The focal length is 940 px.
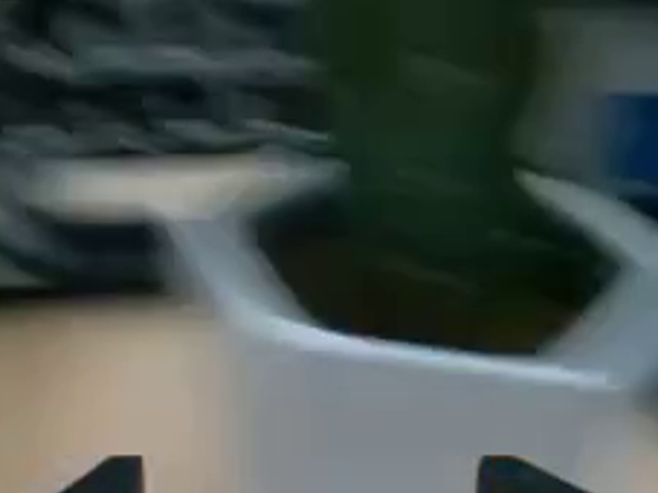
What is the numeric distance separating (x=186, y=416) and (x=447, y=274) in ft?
0.67

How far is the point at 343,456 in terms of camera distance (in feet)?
0.79

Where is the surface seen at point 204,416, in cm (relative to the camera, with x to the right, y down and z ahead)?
(-5.7, 7.7, 41.8)

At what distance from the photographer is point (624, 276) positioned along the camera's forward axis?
0.901ft

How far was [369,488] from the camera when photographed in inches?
9.62

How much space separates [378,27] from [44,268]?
1.028ft

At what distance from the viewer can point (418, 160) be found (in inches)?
9.43

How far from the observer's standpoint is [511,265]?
25.3 cm

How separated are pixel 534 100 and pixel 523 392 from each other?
7.0cm

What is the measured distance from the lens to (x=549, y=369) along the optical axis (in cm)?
22.5

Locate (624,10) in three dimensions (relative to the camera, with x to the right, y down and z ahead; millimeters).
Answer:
(1198, -962, 4148)

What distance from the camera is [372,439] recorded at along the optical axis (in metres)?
0.23

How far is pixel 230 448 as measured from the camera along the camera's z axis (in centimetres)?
27.4

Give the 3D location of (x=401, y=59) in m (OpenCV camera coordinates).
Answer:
(0.016, -0.044, 0.232)

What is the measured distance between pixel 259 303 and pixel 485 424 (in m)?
0.06

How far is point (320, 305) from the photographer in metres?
0.27
